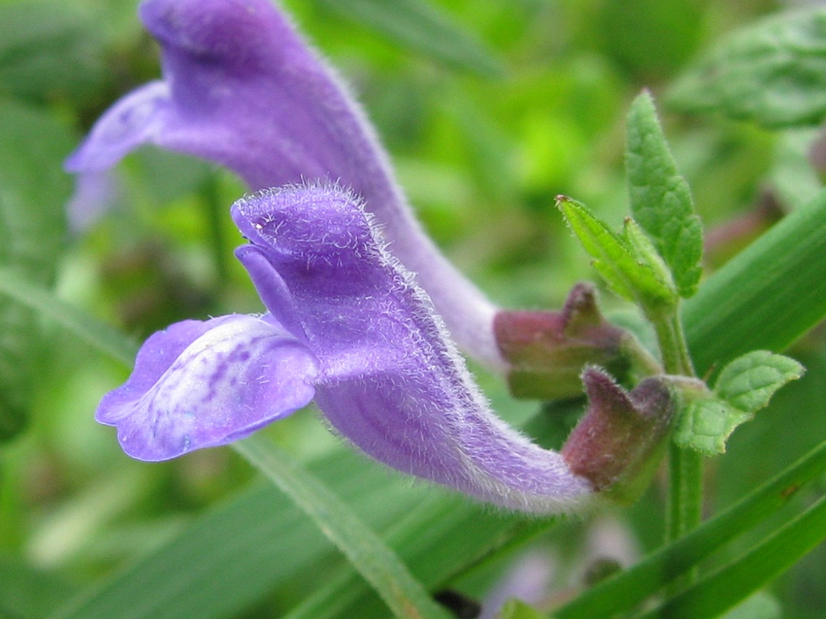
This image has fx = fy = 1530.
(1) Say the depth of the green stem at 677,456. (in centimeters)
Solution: 6 centimeters
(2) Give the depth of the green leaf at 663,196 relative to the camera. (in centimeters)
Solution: 6 centimeters
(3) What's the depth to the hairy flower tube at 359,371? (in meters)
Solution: 0.05 meters
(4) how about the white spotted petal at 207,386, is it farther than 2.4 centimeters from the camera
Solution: yes
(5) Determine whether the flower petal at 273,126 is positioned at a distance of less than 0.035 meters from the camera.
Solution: no
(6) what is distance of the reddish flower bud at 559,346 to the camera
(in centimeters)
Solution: 6 centimeters
